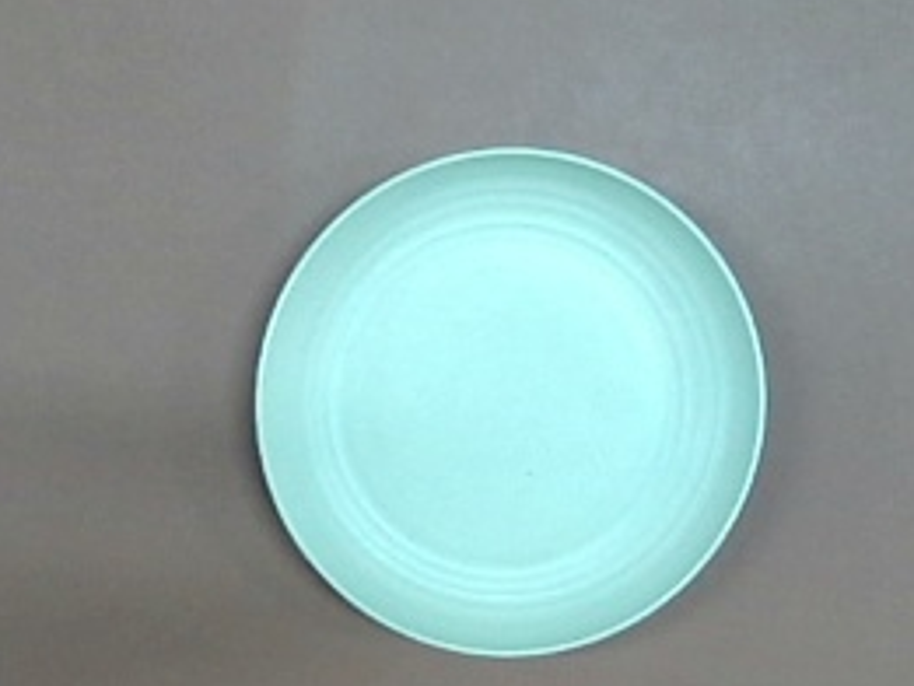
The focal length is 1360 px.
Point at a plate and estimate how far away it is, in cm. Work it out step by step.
Pixel: (509, 362)
Edges: (330, 582), (692, 221)
Size in the image = √((692 − 330)² + (582 − 221)²) = 511 px
True size ≈ 22.7 cm
Distance = focal length × true size ÷ size in the image = 1360 × 22.7 ÷ 511 = 60.4 cm
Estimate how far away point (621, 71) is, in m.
0.594
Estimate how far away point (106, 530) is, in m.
0.625
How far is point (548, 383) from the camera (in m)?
0.611
